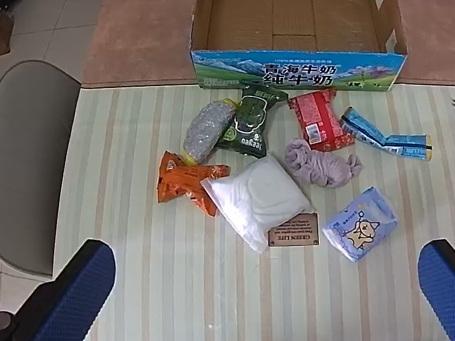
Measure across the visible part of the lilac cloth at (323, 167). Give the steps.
Physical span: about 11.3 cm
Edge pixels: (285, 156), (354, 176)
Span in the image = sqrt((354 - 285)^2 + (176 - 156)^2) = 72 px
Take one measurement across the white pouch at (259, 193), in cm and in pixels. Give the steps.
Physical span: about 10.6 cm
Edge pixels: (227, 220), (286, 172)
Span in the image = sqrt((286 - 227)^2 + (220 - 172)^2) = 76 px
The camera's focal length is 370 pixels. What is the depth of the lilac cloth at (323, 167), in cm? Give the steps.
Depth = focal length * physical span / span in the image = 370 * 11.3 / 72 = 58.1 cm
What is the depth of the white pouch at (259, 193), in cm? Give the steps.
Depth = focal length * physical span / span in the image = 370 * 10.6 / 76 = 51.6 cm
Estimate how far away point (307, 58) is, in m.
0.529
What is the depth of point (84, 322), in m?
0.088
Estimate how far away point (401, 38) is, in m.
0.554
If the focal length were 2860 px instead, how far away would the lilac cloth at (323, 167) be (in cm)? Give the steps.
Depth = focal length * physical span / span in the image = 2860 * 11.3 / 72 = 448.9 cm
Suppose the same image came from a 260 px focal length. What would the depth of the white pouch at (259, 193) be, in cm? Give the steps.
Depth = focal length * physical span / span in the image = 260 * 10.6 / 76 = 36.3 cm
